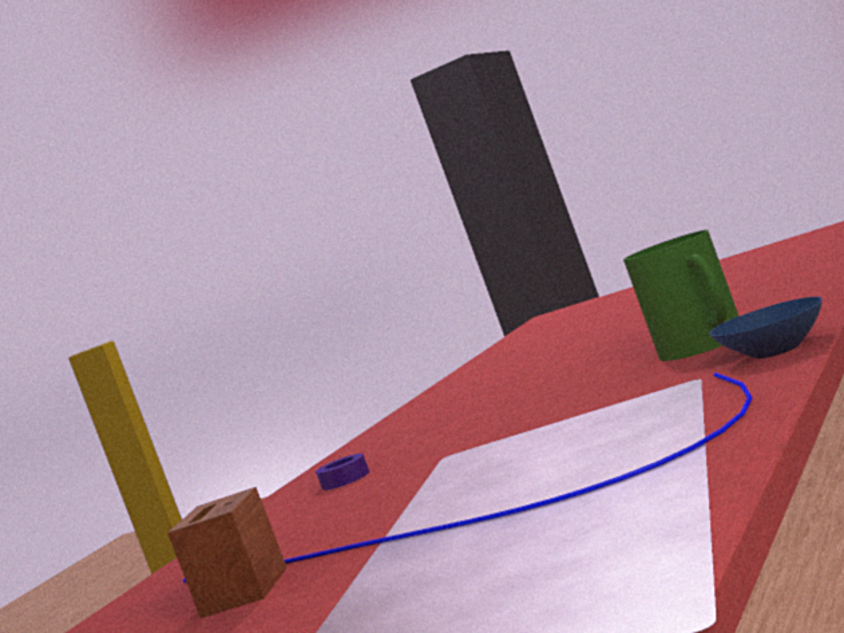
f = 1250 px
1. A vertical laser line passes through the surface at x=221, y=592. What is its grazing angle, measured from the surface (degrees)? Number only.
0
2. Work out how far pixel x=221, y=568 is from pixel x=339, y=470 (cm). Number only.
33.7
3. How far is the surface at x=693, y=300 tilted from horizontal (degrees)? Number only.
90
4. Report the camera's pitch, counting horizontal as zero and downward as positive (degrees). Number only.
4
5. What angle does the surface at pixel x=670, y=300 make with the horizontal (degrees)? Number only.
90
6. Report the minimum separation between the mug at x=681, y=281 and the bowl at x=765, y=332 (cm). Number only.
3.8
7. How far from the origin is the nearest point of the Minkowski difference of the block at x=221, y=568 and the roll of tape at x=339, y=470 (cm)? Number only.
26.1
